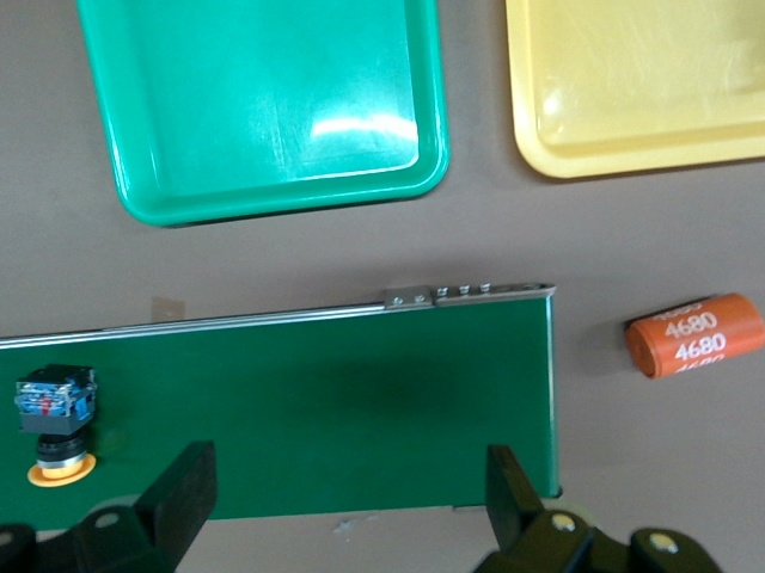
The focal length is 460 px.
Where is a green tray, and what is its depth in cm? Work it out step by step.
Pixel: (245, 108)
Edges: (102, 114), (441, 85)
Size in the image = √((441 − 102)² + (114 − 85)²) = 340 px
Physical size ≈ 25.2 cm
Depth = focal length × physical size / size in the image = 460 × 25.2 / 340 = 34.1 cm
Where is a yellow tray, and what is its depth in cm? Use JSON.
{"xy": [647, 84], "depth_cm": 33.7}
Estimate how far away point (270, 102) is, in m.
0.35
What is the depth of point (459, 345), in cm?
31.3
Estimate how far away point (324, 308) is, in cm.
34.2
